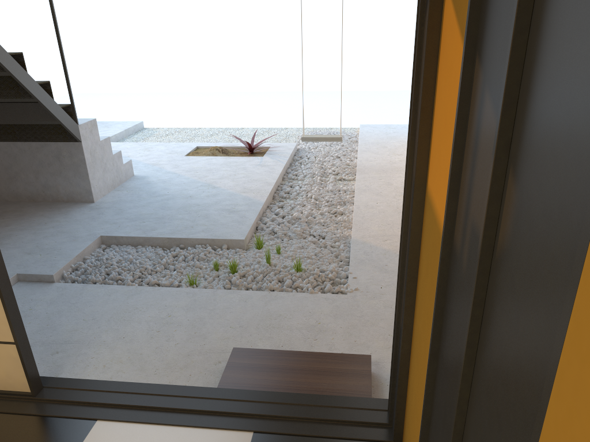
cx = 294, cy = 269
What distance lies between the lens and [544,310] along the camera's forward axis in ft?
1.89

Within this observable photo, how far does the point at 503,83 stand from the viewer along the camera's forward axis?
0.70m

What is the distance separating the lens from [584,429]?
420 mm

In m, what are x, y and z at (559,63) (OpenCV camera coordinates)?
(0.29, -0.23, 0.56)

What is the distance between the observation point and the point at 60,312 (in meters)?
3.18

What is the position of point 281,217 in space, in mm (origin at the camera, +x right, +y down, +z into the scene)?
(-124, -470, 4666)

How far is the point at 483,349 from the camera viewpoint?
850mm

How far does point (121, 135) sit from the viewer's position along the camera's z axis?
8010 millimetres

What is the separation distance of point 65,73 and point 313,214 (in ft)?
8.09

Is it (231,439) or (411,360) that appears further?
(231,439)

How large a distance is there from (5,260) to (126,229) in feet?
3.02

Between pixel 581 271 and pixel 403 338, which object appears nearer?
pixel 581 271

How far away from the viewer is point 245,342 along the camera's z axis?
2828mm

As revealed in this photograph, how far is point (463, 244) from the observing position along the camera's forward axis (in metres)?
1.04

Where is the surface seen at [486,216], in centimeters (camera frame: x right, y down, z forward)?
(29, -8, 78)

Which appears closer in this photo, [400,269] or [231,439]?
[400,269]

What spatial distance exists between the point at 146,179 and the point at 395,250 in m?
3.04

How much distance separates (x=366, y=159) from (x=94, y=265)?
12.2 feet

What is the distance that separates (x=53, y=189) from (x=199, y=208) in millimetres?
1469

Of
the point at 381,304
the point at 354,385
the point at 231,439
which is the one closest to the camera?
the point at 231,439

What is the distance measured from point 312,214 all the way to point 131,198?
70.5 inches

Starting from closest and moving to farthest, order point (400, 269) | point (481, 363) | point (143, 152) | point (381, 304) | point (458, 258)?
point (481, 363) < point (458, 258) < point (400, 269) < point (381, 304) < point (143, 152)

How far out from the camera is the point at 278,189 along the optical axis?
17.7ft
